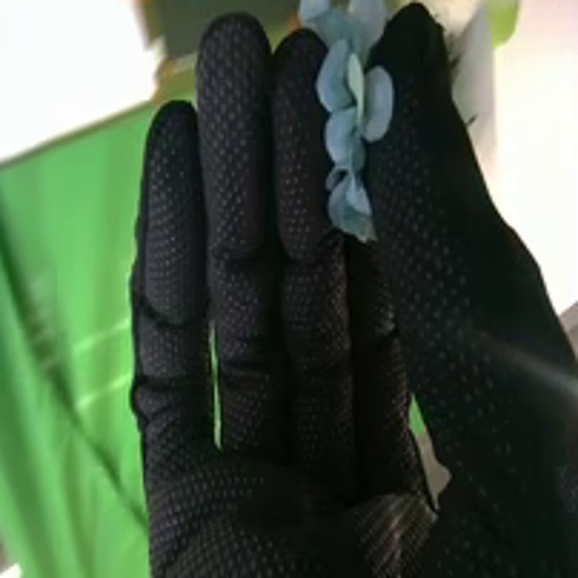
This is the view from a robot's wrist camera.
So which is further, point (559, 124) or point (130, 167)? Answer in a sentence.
Point (559, 124) sits farther back.
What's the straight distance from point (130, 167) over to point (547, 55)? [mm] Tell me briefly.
About 2851 mm.
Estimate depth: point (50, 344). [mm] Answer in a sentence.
I'd say 1109 mm.
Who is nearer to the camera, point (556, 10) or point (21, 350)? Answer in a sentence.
Point (21, 350) is nearer.
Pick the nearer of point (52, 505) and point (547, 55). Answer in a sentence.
Point (52, 505) is in front.
